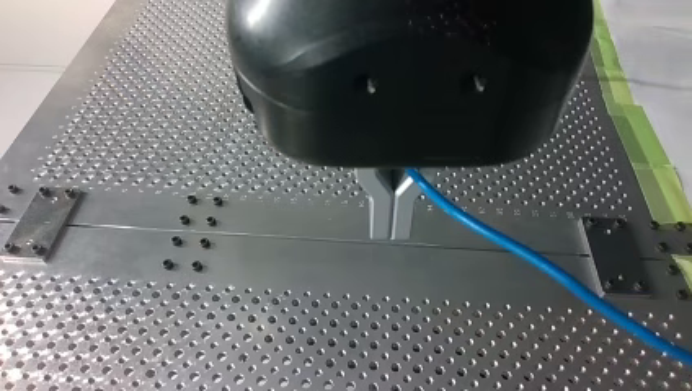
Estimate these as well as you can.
Along the depth axis, the spot at pixel [554, 171] lies beyond the spot at pixel [638, 264] by 4 in.
Looking through the camera, the spot at pixel [289, 320] is about 19 in away.
For the spot at pixel [607, 72] versus the spot at pixel [464, 259], closer to the camera is the spot at pixel [464, 259].
By my estimate, the spot at pixel [653, 307] is 20 in from the camera.
